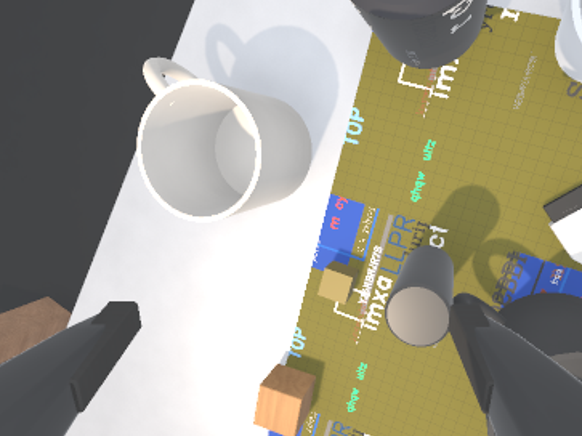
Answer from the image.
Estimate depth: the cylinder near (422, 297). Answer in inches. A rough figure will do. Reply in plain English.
From the viewpoint of this photo, the cylinder near (422, 297) is 8 inches away.

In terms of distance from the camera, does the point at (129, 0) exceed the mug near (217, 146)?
yes

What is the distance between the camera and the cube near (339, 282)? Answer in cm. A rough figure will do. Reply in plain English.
The distance from the camera to the cube near (339, 282) is 29 centimetres.

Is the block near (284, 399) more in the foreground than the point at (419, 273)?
no

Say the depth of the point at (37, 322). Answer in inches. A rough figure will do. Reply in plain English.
The estimated depth of the point at (37, 322) from the camera is 62 inches.

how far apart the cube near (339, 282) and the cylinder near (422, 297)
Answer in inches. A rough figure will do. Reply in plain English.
A string stretched from the cube near (339, 282) to the cylinder near (422, 297) would measure 4 inches.

